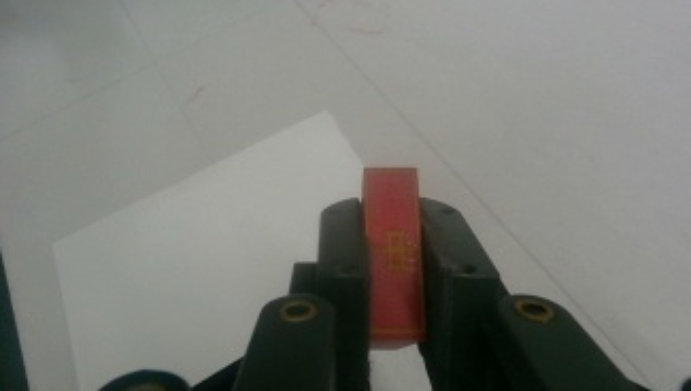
Operator: In this picture, how far from the camera is the point at (358,379)? (Unit: cm)
Robot: 7.7
Operator: is the point at (555,290) more distant from the lens than the small red block at (394,260)
Robot: yep
Operator: How far from the camera would you say the point at (655,73) is? (Unit: cm)
Robot: 22.6
Operator: camera to the point at (632,124) distance pls
(Unit: cm)
Robot: 21.2
